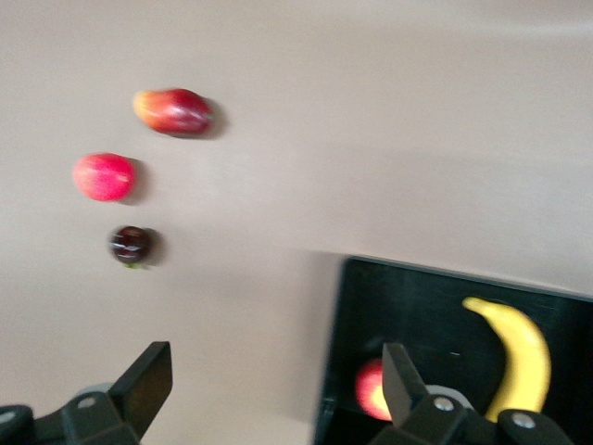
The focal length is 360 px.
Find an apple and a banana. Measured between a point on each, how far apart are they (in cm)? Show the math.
Apple: pixel (371, 390), depth: about 43.5 cm
Banana: pixel (523, 356), depth: about 42.6 cm
Gap in the image plane: about 18.7 cm
Depth gap = 43.5 - 42.6 = 0.9 cm
Total distance = sqrt(gap in the image plane^2 + depth gap^2) = sqrt(18.7^2 + 0.9^2) = 18.7 cm
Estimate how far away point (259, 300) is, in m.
0.54
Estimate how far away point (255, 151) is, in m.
0.53
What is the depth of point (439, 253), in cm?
47.5
